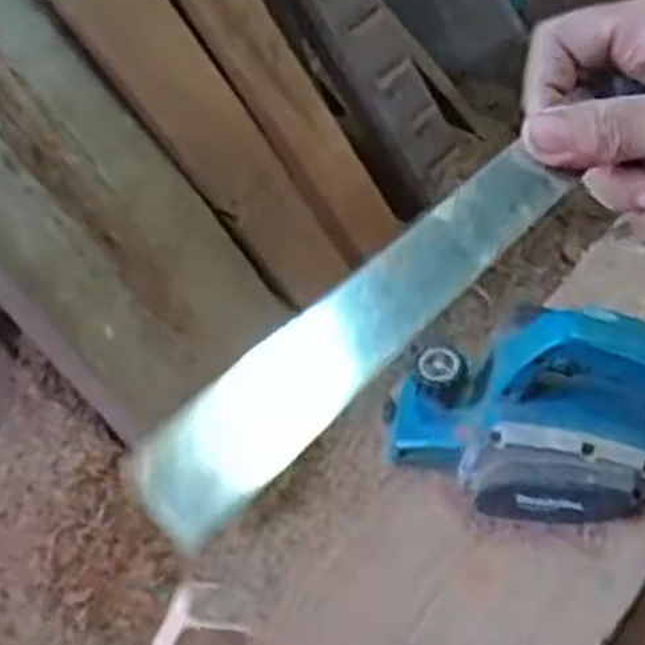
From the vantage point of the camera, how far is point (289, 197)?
53.58 inches

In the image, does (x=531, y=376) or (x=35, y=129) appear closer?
(x=531, y=376)

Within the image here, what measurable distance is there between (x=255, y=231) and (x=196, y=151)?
0.433 feet

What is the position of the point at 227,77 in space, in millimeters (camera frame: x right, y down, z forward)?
(-118, -304, 1274)

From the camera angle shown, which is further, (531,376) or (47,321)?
(47,321)

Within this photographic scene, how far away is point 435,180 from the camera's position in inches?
59.16

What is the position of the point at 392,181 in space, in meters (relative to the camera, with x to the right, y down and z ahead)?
(0.101, -0.203, 1.474)

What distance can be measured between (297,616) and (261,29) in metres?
0.769

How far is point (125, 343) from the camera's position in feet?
3.786

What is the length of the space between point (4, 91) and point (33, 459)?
403 mm

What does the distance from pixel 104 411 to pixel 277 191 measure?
0.369 m

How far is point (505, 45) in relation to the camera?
1615mm

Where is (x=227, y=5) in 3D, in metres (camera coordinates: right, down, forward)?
(-0.115, -0.381, 1.229)

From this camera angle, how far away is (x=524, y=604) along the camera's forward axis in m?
0.759

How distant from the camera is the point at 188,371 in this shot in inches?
46.52

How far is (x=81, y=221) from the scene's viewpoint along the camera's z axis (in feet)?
3.740

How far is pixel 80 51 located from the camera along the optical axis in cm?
115.2

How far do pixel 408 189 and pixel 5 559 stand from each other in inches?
27.94

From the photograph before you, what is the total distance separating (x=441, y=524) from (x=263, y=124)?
0.683 meters

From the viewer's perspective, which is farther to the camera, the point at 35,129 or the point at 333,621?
the point at 35,129

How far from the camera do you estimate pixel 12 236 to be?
3.540 feet
